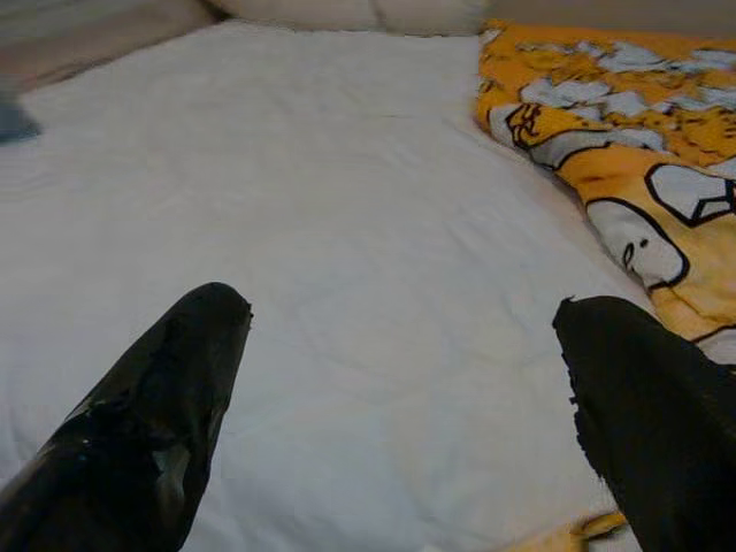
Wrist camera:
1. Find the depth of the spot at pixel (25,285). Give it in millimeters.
403mm
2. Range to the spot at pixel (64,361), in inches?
13.4in
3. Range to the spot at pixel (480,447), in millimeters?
287mm
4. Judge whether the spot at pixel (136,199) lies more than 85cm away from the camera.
no
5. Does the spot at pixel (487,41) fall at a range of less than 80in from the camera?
yes
